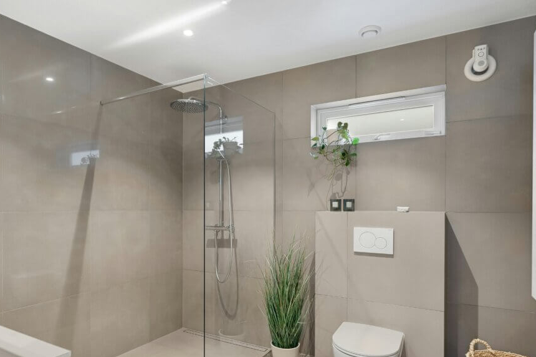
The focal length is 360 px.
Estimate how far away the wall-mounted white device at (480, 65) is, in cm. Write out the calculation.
Endpoints: (480, 44), (480, 81)
True size ≈ 23.8 cm
Size in pixels = 81 - 44 = 37 px
Distance = focal length × true size / size in pixels = 360 × 23.8 / 37 = 231.6 cm
